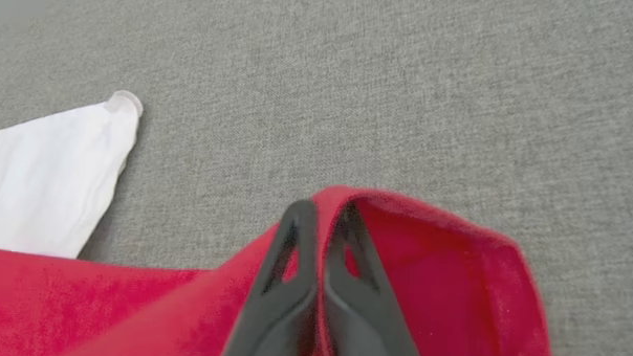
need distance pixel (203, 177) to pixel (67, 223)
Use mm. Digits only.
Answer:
58
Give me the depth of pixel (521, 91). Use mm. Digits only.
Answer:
156
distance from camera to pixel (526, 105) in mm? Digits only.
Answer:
154
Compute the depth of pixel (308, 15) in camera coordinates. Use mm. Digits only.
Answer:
212
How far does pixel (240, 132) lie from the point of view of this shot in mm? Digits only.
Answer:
193
